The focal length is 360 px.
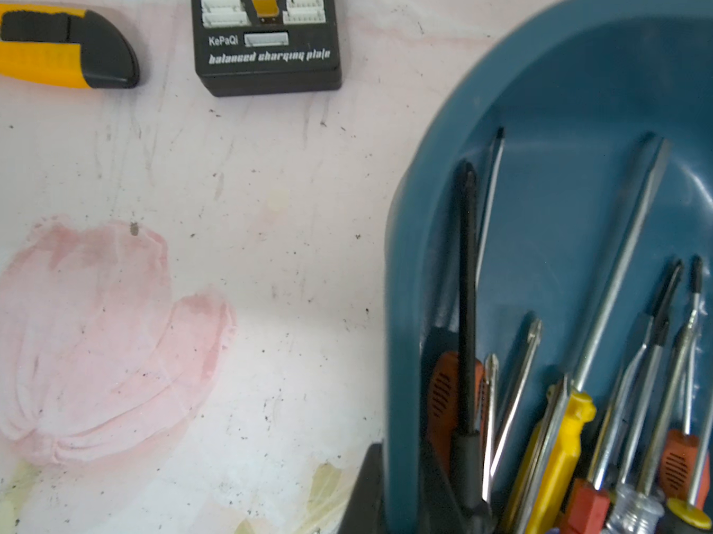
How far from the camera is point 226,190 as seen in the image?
0.192m

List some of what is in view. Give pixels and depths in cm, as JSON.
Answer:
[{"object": "charging board", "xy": [267, 25], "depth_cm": 18.1}]

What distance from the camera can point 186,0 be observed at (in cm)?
20.3

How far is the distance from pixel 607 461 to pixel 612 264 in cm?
7.8

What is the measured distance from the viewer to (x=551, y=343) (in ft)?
0.468

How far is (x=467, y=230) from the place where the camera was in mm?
118

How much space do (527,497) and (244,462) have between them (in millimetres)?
129

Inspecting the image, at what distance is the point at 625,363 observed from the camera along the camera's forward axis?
14.2 centimetres

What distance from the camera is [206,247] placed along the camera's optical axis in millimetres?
190

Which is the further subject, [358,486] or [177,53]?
[177,53]

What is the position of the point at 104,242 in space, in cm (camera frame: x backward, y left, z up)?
(-19.2, 12.2, 1.1)

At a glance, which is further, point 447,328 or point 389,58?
point 389,58

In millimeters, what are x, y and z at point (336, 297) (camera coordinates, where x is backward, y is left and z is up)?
(-185, 9, -14)

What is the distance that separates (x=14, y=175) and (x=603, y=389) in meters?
0.294

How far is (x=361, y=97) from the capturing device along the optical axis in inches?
7.64

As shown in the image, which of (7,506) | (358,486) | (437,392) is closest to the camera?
(358,486)

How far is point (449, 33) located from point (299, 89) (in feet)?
0.296

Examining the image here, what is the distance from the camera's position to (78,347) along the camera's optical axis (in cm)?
18.8
